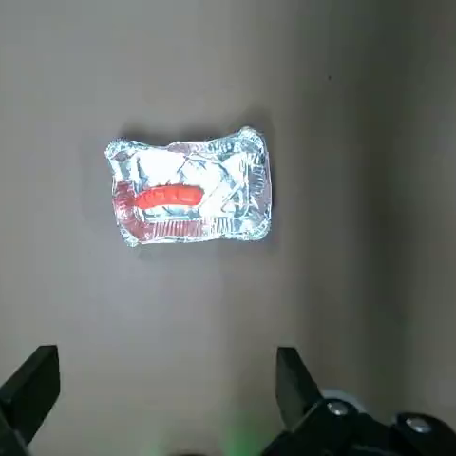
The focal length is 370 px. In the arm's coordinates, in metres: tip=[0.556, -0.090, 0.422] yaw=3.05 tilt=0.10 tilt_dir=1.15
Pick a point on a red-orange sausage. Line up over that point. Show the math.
Red-orange sausage: pixel (176, 194)
Spot straight below the gripper: (197, 205)
Error right in the picture ~ -0.032 m
Error up in the picture ~ 0.018 m
Picture right, in the arm's axes = (cos(yaw), sin(yaw)) = (cos(3.05), sin(3.05)) = (-0.996, 0.091)
Picture up, in the arm's axes = (-sin(yaw), cos(yaw)) = (-0.091, -0.996)
Move = error right * picture right + error up * picture up = -0.032 * (-0.996, 0.091) + 0.018 * (-0.091, -0.996) = (0.030, -0.021) m
Goal = tip + move = (0.556, -0.090) + (0.030, -0.021) = (0.586, -0.111) m
Distance to move = sqrt(0.030**2 + (-0.021)**2) = 0.037 m
Lined up to begin with (within 0.02 m)? 0.037 >= 0.02, so no
